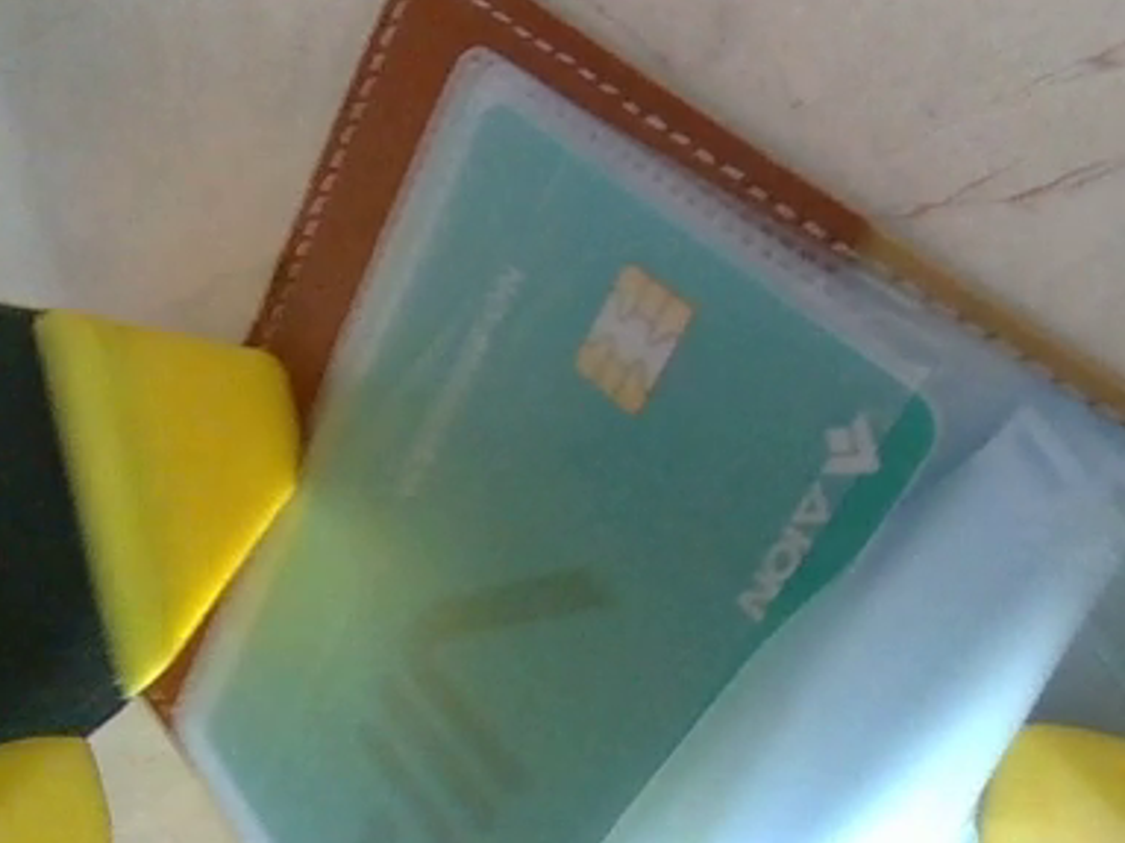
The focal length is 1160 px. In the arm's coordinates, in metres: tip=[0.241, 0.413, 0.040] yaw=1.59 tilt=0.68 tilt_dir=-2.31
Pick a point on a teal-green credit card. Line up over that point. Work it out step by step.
Teal-green credit card: pixel (606, 444)
Going straight down, the gripper lands at: (603, 754)
Offset right in the picture ≈ 0.001 m
Offset up in the picture ≈ 0.027 m
Picture right, in the arm's axes = (cos(yaw), sin(yaw)) = (cos(1.59), sin(1.59)) = (-0.019, 1.000)
Picture up, in the arm's axes = (-sin(yaw), cos(yaw)) = (-1.000, -0.019)
Move = offset right × picture right + offset up × picture up = 0.001 × (-0.019, 1.000) + 0.027 × (-1.000, -0.019) = (-0.027, 0.000) m
Target = tip + move = (0.241, 0.413) + (-0.027, 0.000) = (0.214, 0.413) m
Distance to move = √((-0.027)² + 0.000²) = 0.027 m
Lined up already (within 0.02 m)? 0.027 ≥ 0.02, so no
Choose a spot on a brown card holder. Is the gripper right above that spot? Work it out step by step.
Brown card holder: pixel (450, 4)
Going straight down, the gripper lands at: (603, 754)
Offset right in the picture ≈ -0.024 m
Offset up in the picture ≈ 0.073 m
Picture right, in the arm's axes = (cos(yaw), sin(yaw)) = (cos(1.59), sin(1.59)) = (-0.019, 1.000)
Picture up, in the arm's axes = (-sin(yaw), cos(yaw)) = (-1.000, -0.019)
Move = offset right × picture right + offset up × picture up = -0.024 × (-0.019, 1.000) + 0.073 × (-1.000, -0.019) = (-0.073, -0.025) m
Target = tip + move = (0.241, 0.413) + (-0.073, -0.025) = (0.168, 0.388) m
Distance to move = √((-0.073)² + (-0.025)²) = 0.077 m
Lined up (within 0.02 m)? 0.077 ≥ 0.02, so no
